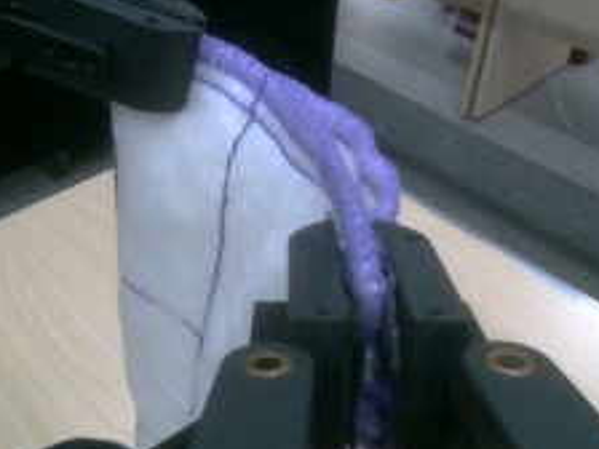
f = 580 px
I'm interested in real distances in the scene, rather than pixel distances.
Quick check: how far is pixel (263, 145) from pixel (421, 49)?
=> 86.0 inches.
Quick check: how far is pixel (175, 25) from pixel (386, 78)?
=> 77.0 inches.
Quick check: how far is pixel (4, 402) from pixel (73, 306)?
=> 3.6 inches.
